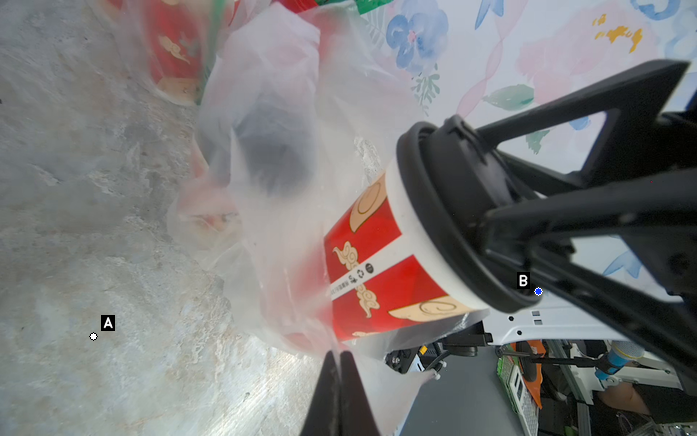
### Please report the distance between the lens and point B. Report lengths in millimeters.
about 89 mm

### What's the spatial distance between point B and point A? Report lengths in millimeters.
about 331 mm

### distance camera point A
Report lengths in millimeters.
about 219 mm

